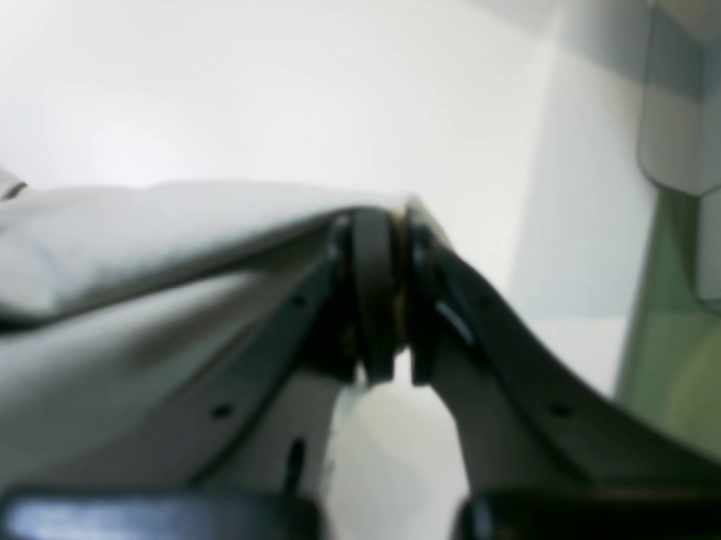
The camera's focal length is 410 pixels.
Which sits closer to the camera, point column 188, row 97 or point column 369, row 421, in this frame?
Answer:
point column 369, row 421
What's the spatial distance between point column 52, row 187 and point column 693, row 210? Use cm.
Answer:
51.9 cm
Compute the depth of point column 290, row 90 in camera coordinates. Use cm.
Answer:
34.3 cm
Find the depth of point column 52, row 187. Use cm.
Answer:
30.2 cm
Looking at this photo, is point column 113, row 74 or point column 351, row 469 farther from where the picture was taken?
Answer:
point column 113, row 74
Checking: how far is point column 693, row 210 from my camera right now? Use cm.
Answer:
35.0 cm
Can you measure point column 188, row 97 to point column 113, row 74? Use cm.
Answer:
5.6 cm
